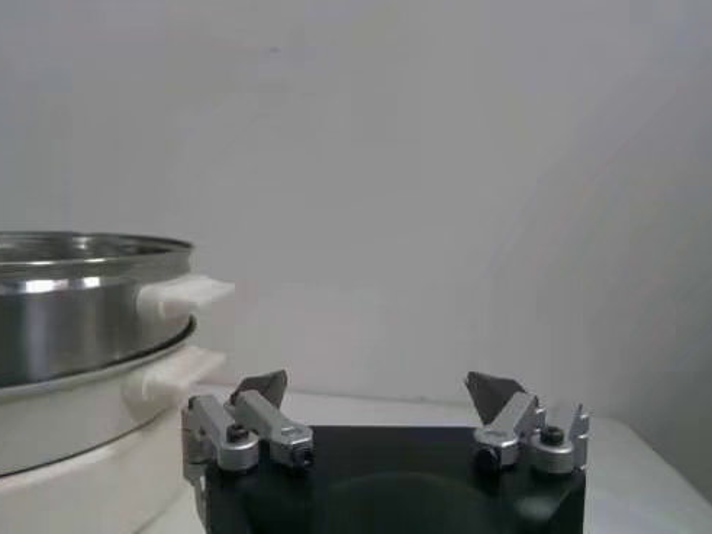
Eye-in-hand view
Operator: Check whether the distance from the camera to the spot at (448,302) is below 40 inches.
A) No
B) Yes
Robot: B
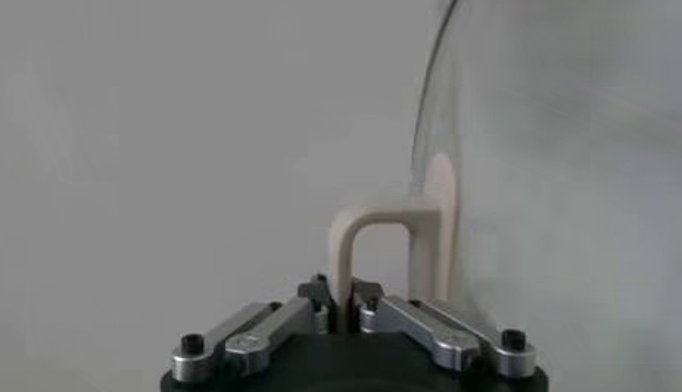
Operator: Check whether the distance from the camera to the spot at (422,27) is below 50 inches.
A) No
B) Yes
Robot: B
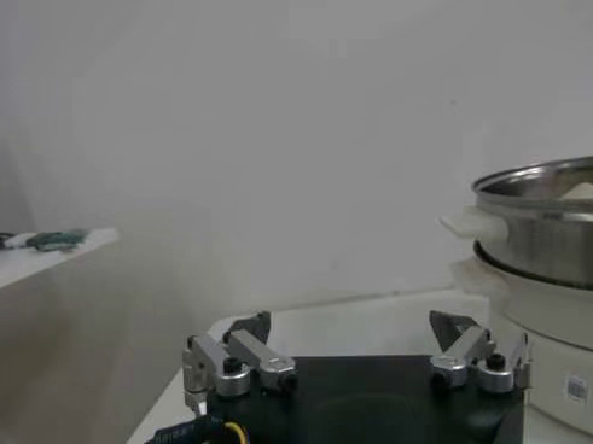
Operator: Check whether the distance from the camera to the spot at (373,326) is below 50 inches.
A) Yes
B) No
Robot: A
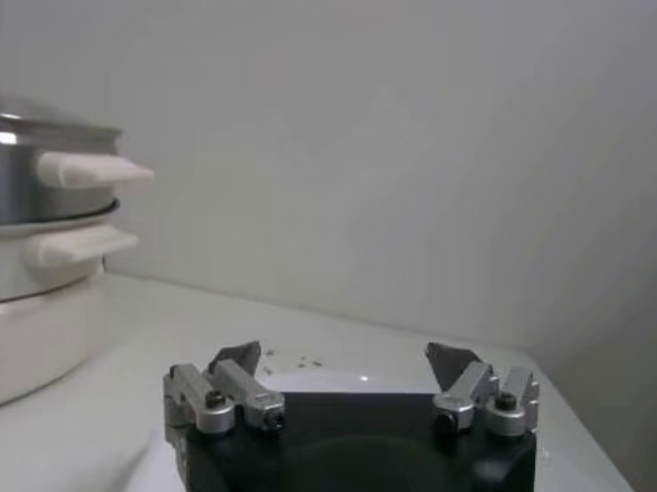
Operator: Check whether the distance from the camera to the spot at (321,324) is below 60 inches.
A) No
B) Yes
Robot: B
